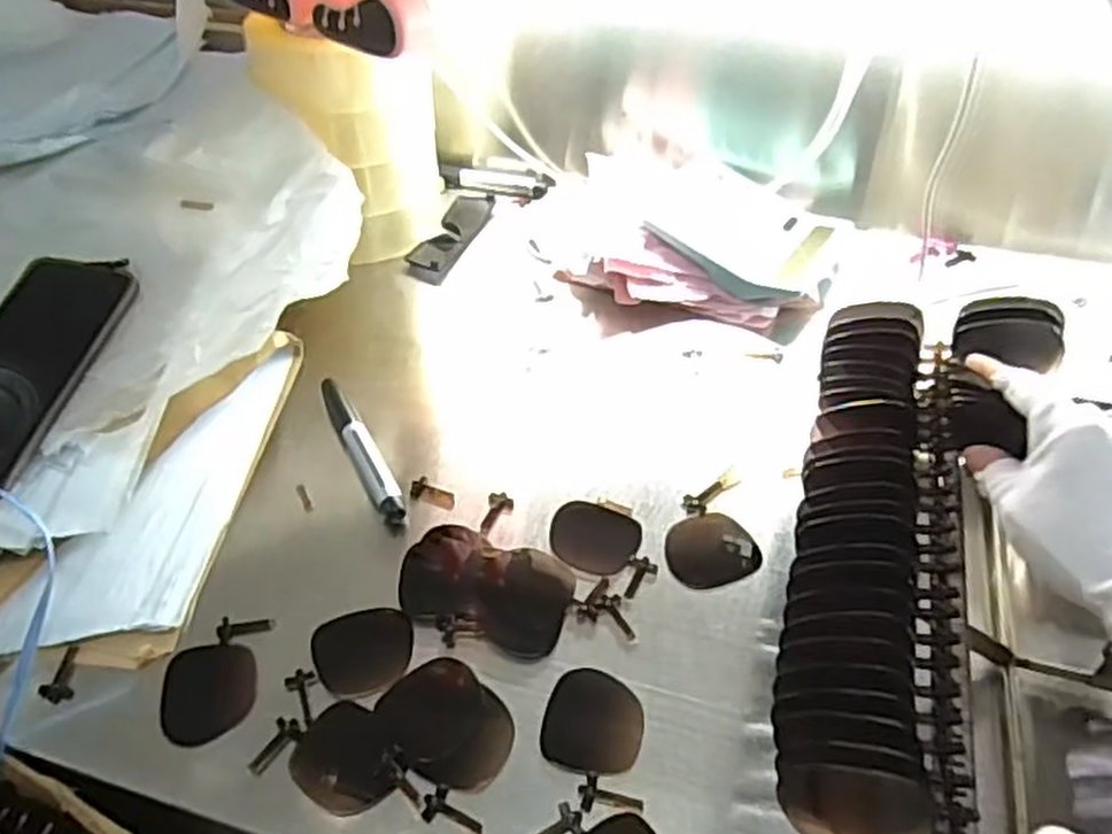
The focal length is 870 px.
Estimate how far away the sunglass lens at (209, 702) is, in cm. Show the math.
Edge pixels: (209, 644), (208, 743)
Physical size across the line of sight ≈ 5.2 cm
Size in the image = √((209 − 208)² + (743 − 644)²) = 99 px
Depth = focal length × physical size ÷ size in the image = 870 × 5.2 ÷ 99 = 45.7 cm
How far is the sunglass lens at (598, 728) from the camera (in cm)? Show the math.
Edge pixels: (590, 668), (590, 776)
Physical size across the line of sight ≈ 5.4 cm
Size in the image = 776 − 668 = 108 px
Depth = focal length × physical size ÷ size in the image = 870 × 5.4 ÷ 108 = 43.5 cm
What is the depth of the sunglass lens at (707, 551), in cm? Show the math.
Edge pixels: (663, 555), (762, 555)
Physical size across the line of sight ≈ 5.8 cm
Size in the image = 762 − 663 = 99 px
Depth = focal length × physical size ÷ size in the image = 870 × 5.8 ÷ 99 = 51.0 cm
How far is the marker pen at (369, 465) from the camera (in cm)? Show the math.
Edge pixels: (325, 378), (403, 531)
Physical size across the line of sight ≈ 11.2 cm
Size in the image = √((403 − 325)² + (531 − 378)²) = 172 px
Depth = focal length × physical size ÷ size in the image = 870 × 11.2 ÷ 172 = 56.7 cm
